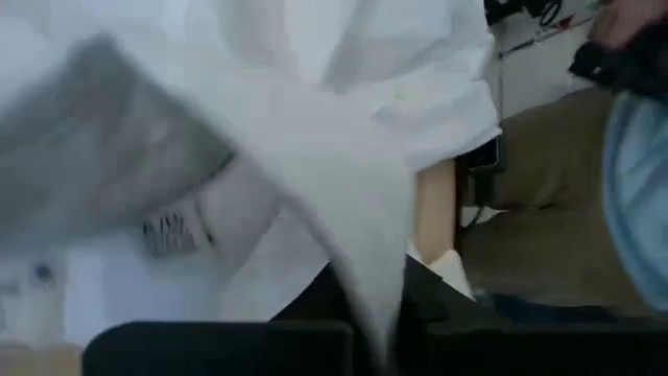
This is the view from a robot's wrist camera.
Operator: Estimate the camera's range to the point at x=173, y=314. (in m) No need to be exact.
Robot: The point at x=173, y=314 sits 0.20 m from the camera.
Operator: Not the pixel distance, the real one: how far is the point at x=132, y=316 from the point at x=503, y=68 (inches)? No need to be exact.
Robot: distance from the point at x=132, y=316 to the point at x=503, y=68 is roughly 124 in
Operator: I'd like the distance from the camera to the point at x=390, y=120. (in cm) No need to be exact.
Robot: Looking through the camera, the point at x=390, y=120 is about 31 cm away.
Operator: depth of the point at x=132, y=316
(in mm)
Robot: The range from the camera to the point at x=132, y=316 is 185 mm.
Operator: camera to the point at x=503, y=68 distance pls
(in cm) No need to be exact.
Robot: From the lens, the point at x=503, y=68 is about 275 cm away.
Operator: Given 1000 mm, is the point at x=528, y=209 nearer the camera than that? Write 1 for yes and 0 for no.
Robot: 1
